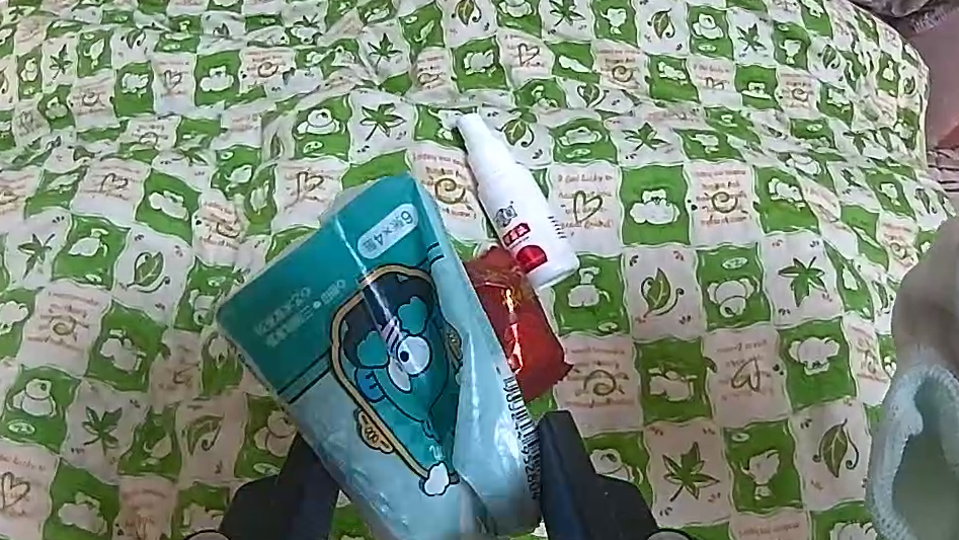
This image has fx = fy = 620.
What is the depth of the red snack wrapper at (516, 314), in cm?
28.4
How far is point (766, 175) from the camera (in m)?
0.317
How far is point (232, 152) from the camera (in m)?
0.390
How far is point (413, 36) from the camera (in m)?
0.466
